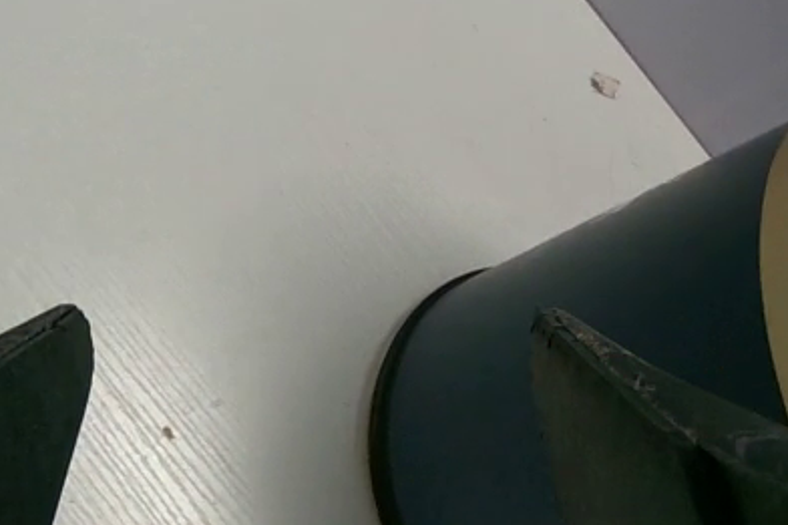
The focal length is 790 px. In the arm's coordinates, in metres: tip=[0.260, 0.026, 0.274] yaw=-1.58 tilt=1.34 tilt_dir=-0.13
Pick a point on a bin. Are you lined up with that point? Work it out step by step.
Bin: pixel (652, 280)
Going straight down, the gripper lands at: (54, 479)
Offset right in the image ~ 0.155 m
Offset up in the image ~ 0.053 m
Image right, in the arm's axes = (cos(yaw), sin(yaw)) = (cos(-1.58), sin(-1.58)) = (-0.009, -1.000)
Image up, in the arm's axes = (-sin(yaw), cos(yaw)) = (1.000, -0.009)
Move = offset right * image right + offset up * image up = 0.155 * (-0.009, -1.000) + 0.053 * (1.000, -0.009) = (0.052, -0.155) m
New position = tip + move = (0.260, 0.026) + (0.052, -0.155) = (0.312, -0.129) m
Length of the move = sqrt(0.052**2 + (-0.155)**2) = 0.163 m
Lined up (within 0.02 m)? 0.163 >= 0.02, so no
